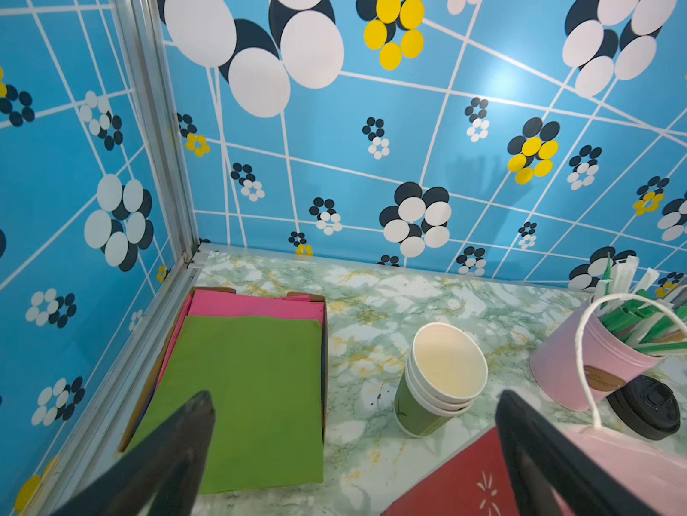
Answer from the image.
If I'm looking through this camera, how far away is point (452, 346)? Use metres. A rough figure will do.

0.36 m

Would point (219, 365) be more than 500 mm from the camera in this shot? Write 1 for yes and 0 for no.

0

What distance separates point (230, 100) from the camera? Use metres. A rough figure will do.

0.46 m

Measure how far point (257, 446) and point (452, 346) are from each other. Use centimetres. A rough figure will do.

25 cm

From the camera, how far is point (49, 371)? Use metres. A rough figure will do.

0.35 m

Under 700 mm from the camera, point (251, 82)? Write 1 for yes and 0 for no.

1

